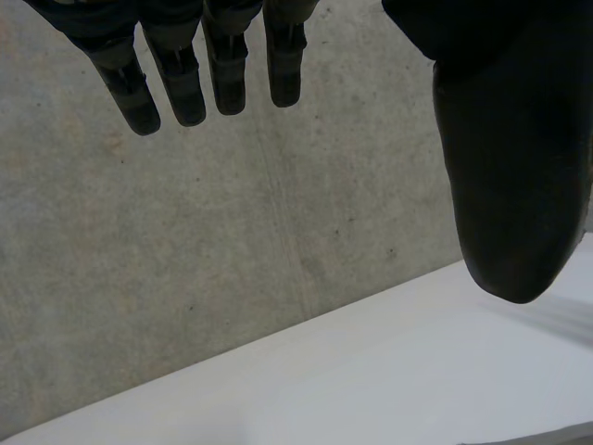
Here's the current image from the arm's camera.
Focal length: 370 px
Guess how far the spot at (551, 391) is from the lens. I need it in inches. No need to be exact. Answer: 15 in
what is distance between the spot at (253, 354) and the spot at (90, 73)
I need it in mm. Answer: 536 mm
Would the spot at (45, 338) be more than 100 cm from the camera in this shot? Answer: no
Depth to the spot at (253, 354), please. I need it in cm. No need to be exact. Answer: 64 cm
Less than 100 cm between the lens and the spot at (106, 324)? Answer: yes
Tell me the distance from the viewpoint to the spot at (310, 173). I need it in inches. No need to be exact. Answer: 28 in
